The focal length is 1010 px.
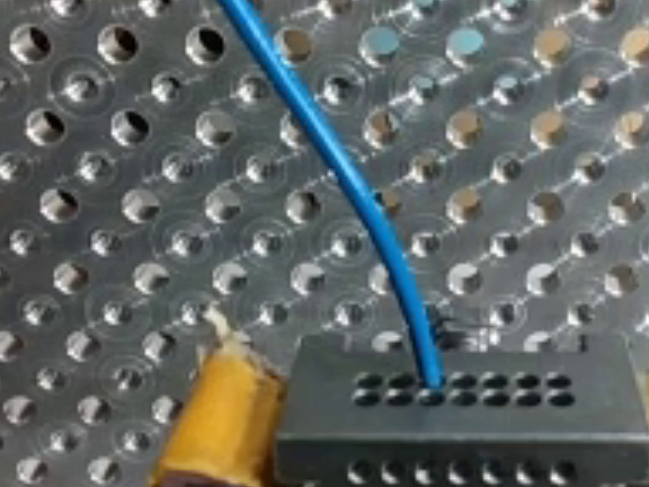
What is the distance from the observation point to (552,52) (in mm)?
232

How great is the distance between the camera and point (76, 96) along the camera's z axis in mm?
251

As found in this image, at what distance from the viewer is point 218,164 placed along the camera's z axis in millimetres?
254

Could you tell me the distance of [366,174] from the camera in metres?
0.25

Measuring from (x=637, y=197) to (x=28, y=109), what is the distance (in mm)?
148

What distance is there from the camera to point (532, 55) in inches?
9.17

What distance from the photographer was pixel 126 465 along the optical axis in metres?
0.29

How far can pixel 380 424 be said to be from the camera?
0.332ft

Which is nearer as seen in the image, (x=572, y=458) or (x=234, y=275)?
(x=572, y=458)

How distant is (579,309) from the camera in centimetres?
26.1

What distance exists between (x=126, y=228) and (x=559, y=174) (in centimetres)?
10.9

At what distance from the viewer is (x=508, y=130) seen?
24.1 centimetres

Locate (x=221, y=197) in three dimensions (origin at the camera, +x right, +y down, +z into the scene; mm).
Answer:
(-25, -11, 257)

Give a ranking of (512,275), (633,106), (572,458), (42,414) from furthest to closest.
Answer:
1. (42,414)
2. (512,275)
3. (633,106)
4. (572,458)

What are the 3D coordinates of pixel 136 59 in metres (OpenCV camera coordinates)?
(-0.043, -0.043, 0.245)

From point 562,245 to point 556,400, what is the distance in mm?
153

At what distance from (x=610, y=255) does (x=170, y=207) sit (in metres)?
0.11

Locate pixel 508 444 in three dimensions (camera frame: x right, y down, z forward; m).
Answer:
(0.018, 0.020, 0.098)

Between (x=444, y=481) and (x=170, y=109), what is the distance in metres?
0.17

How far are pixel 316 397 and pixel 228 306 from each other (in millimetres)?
165

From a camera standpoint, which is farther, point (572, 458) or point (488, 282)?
point (488, 282)

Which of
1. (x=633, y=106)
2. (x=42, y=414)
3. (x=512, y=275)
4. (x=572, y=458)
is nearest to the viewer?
(x=572, y=458)

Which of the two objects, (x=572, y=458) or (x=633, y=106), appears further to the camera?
(x=633, y=106)
